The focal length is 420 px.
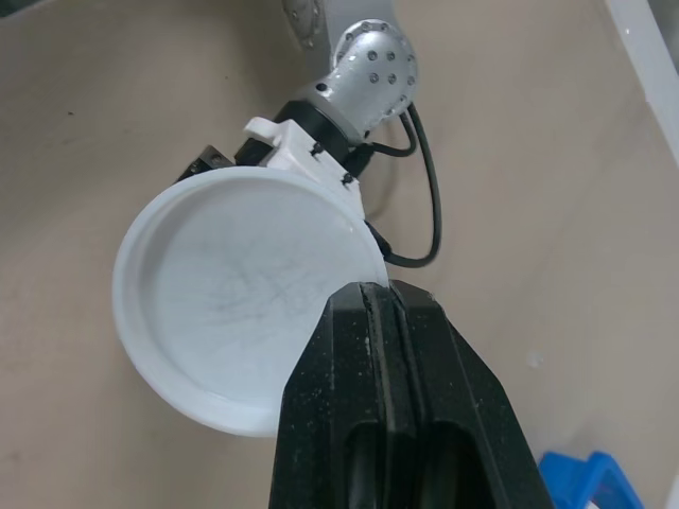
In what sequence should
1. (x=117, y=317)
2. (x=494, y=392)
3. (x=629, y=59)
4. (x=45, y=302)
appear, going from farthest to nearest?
1. (x=629, y=59)
2. (x=45, y=302)
3. (x=117, y=317)
4. (x=494, y=392)

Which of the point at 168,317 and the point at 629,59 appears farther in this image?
the point at 629,59

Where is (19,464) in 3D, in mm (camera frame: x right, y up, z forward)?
(-158, -103, 201)

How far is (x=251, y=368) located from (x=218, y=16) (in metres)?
0.240

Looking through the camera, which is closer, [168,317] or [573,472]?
[168,317]

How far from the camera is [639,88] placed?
0.505 meters

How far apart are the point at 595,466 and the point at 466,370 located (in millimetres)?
384

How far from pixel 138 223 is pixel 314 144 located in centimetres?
12.1

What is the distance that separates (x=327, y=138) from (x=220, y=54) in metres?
0.101

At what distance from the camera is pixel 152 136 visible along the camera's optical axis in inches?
9.28

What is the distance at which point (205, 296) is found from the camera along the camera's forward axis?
0.100 metres

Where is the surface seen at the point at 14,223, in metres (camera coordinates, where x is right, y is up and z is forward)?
(-0.163, 0.016, 0.203)

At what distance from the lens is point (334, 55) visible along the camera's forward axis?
0.223 meters

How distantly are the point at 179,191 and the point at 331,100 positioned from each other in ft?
0.483

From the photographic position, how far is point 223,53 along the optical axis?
0.844 feet

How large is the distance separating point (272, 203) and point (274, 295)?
24mm

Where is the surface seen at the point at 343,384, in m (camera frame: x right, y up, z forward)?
(0.000, -0.019, 0.060)

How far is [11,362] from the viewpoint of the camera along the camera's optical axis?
20.1 centimetres

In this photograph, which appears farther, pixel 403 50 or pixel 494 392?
pixel 403 50

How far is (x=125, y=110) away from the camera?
0.230 m

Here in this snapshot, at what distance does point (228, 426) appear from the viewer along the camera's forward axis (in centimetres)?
10.1

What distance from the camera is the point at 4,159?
0.665 ft

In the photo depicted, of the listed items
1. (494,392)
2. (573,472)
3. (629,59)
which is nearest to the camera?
(494,392)
